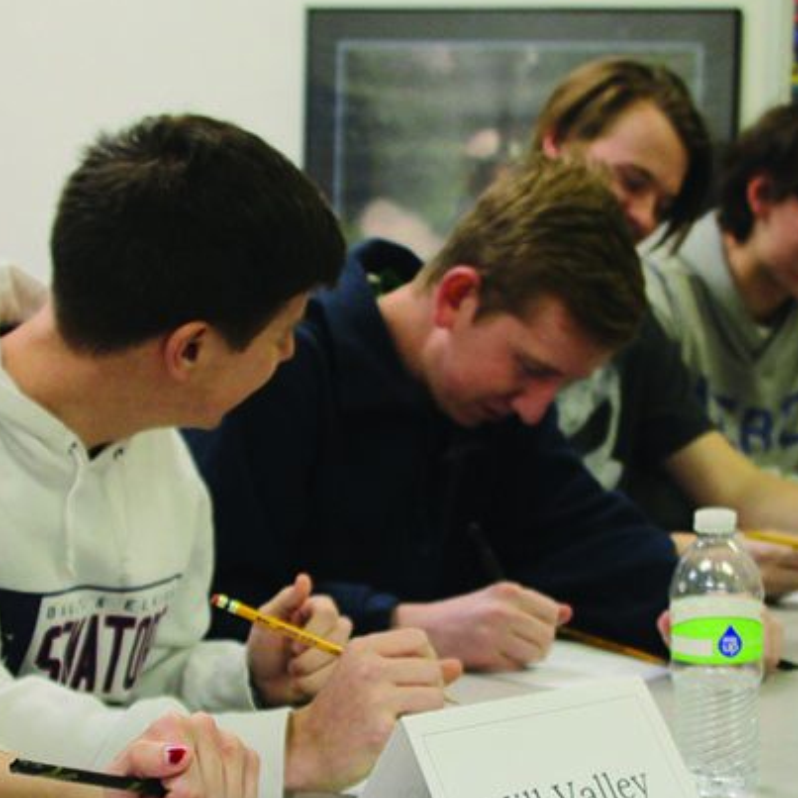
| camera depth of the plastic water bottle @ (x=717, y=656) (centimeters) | 182 |
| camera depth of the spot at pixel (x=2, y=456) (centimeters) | 196 |
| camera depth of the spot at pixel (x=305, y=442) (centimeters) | 233 |
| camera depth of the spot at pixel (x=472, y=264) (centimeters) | 231 |
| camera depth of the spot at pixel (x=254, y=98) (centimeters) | 339 |
